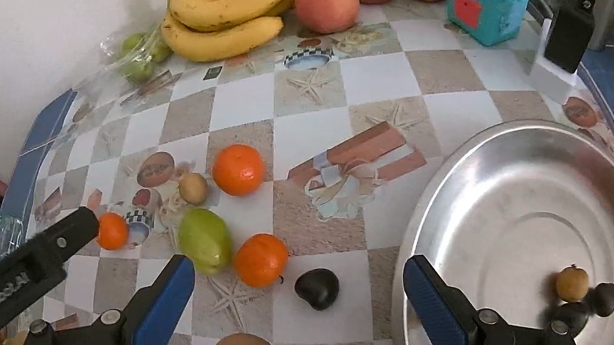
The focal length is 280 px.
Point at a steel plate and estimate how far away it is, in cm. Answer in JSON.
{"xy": [438, 187], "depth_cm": 15.5}
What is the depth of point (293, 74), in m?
0.27
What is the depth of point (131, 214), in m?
0.25
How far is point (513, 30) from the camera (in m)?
0.21
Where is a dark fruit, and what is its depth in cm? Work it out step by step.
Pixel: (318, 289)
Edges: (306, 302), (332, 271)
Span in the image = √((332 − 306)² + (302 − 271)²) = 40 px
Real span ≈ 2.5 cm
Depth = focal length × real span ÷ span in the image = 280 × 2.5 ÷ 40 = 17.5 cm
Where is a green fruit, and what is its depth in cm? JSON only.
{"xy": [204, 240], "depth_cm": 18.0}
